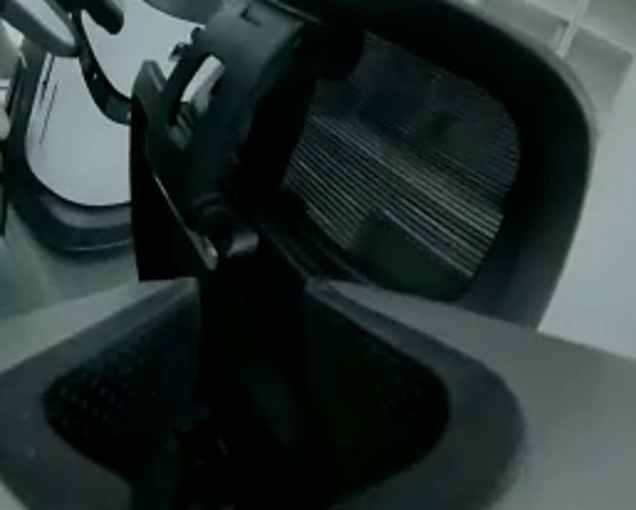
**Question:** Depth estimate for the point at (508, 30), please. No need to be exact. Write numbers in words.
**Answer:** Twelve centimetres

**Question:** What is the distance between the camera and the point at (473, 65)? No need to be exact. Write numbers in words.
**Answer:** Fourteen centimetres

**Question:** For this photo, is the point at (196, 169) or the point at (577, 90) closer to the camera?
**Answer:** The point at (577, 90)

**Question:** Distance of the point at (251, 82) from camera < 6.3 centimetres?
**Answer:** No

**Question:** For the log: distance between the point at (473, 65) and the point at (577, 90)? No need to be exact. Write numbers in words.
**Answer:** Four centimetres

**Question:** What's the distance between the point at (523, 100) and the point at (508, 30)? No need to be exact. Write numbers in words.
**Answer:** Three centimetres

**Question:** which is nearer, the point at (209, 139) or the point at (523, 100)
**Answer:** The point at (523, 100)

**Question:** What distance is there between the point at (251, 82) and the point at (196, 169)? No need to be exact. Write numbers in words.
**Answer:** Five centimetres

